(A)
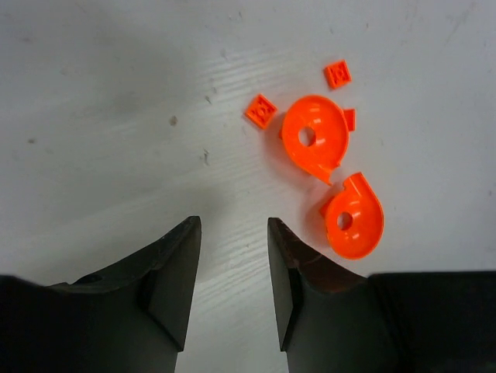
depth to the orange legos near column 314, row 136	19.9 centimetres
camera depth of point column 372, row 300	3.8 centimetres
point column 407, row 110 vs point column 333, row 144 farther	point column 407, row 110
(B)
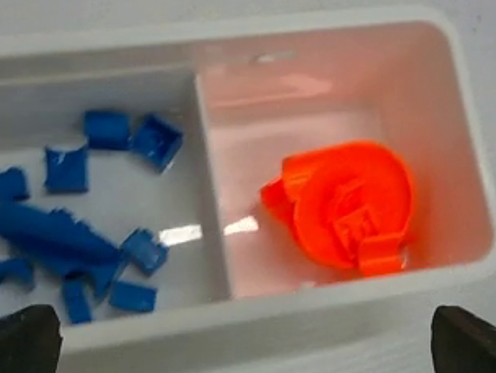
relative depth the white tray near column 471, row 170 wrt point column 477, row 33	-8.5 centimetres
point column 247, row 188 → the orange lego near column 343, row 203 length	4.5 centimetres
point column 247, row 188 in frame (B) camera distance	26.2 centimetres
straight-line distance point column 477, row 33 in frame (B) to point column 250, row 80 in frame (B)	12.5 centimetres
